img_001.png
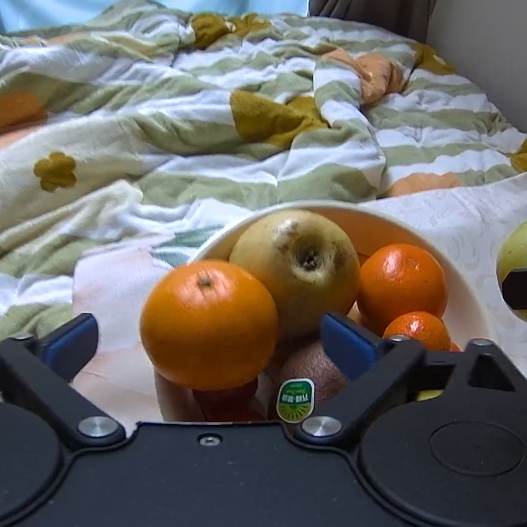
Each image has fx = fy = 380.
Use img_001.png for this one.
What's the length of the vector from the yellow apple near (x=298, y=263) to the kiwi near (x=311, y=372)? About 5 centimetres.
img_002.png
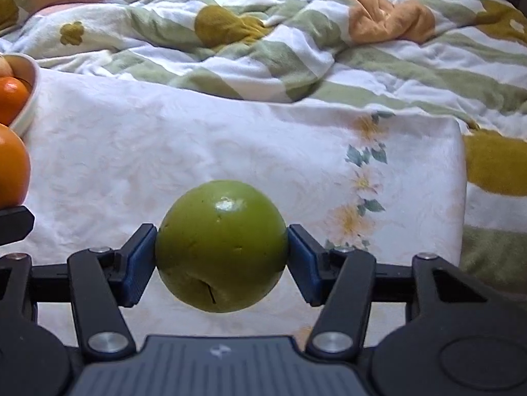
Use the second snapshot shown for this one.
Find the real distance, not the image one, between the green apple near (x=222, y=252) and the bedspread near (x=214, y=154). About 21 centimetres.
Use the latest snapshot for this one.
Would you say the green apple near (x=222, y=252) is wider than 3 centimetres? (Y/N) Y.
